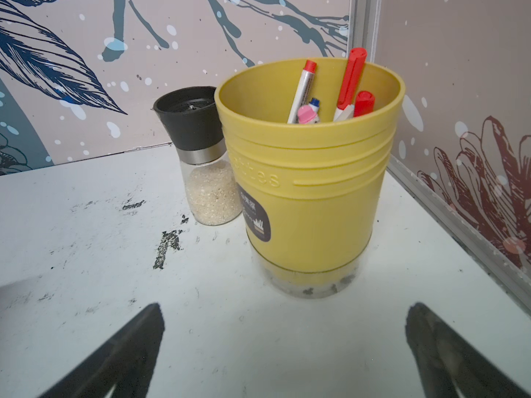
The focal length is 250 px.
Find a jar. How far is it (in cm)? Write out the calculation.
Pixel: (215, 175)
Edge pixels: (182, 89), (212, 225)
Size in the image = √((212 − 182)² + (225 − 89)²) = 139 px
True size ≈ 13.7 cm
Depth = focal length × true size ÷ size in the image = 250 × 13.7 ÷ 139 = 24.6 cm
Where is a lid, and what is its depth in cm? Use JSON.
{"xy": [197, 138], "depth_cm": 21.9}
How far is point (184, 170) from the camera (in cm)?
24.8
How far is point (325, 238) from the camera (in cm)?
15.6
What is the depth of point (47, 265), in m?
0.251
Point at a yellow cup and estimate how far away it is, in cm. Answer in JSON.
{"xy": [308, 172], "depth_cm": 12.5}
